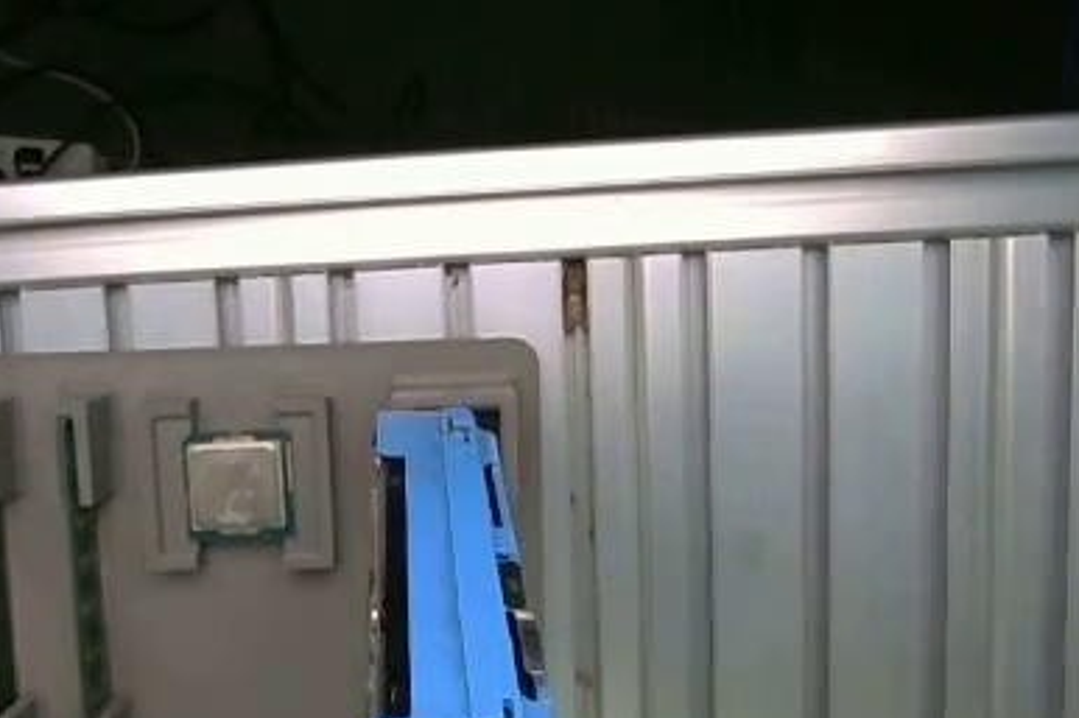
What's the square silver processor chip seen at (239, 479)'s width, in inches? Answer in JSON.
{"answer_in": 1.4}

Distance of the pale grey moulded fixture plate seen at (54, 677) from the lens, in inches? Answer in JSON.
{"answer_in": 15.7}

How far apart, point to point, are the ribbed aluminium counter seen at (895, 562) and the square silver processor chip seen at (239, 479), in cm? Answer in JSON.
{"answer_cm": 22.8}

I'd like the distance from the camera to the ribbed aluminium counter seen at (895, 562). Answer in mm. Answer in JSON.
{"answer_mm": 380}

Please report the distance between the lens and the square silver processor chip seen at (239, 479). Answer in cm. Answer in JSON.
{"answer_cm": 37.5}

